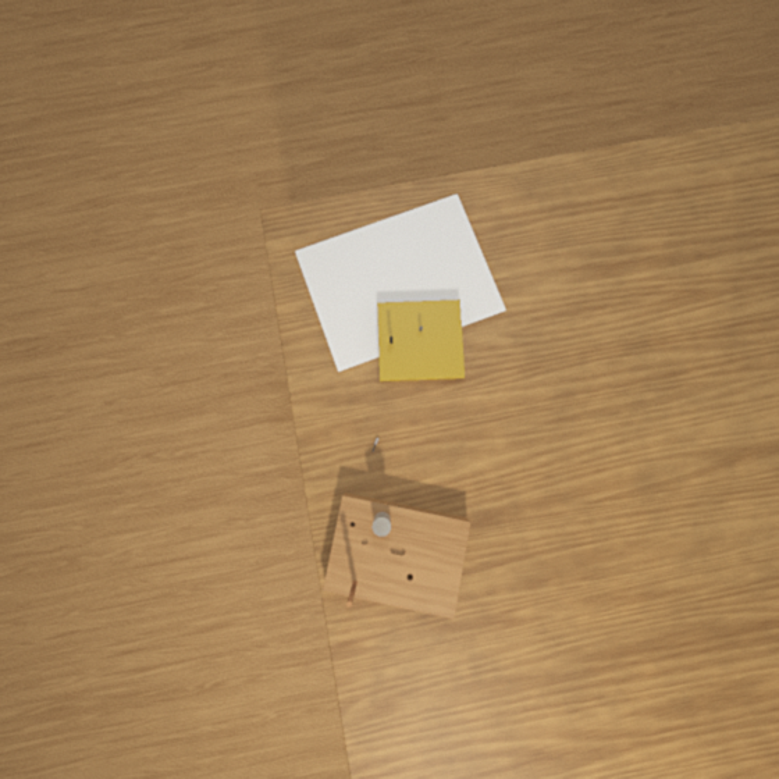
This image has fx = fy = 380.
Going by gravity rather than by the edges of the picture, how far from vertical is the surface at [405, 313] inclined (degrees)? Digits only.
90
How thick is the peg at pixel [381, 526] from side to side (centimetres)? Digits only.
2.4
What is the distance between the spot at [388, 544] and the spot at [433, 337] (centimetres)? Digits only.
30.5
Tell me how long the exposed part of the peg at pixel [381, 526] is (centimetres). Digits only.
3.4
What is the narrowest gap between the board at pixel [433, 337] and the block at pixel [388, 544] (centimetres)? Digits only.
17.2
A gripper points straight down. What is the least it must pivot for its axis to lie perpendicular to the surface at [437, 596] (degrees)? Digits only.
0
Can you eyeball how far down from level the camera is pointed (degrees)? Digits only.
83
